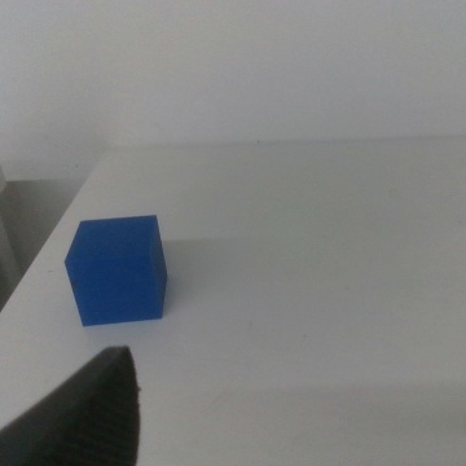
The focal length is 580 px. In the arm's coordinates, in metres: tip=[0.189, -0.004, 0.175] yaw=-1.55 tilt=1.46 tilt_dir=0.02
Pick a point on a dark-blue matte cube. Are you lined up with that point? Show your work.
Dark-blue matte cube: pixel (117, 269)
Where the gripper would land if lowered vertically: below the image
Offset right in the image: about -0.114 m
Offset up in the image: about 0.222 m
Image right, in the arm's axes = (cos(yaw), sin(yaw)) = (cos(-1.55), sin(-1.55)) = (0.021, -1.000)
Image up, in the arm's axes = (-sin(yaw), cos(yaw)) = (1.000, 0.021)
Move = offset right * image right + offset up * image up = -0.114 * (0.021, -1.000) + 0.222 * (1.000, 0.021) = (0.220, 0.119) m
Target = tip + move = (0.189, -0.004) + (0.220, 0.119) = (0.409, 0.115) m
Length of the move = sqrt(0.220^2 + 0.119^2) = 0.250 m
Lined up (within 0.02 m)? 0.250 >= 0.02, so no
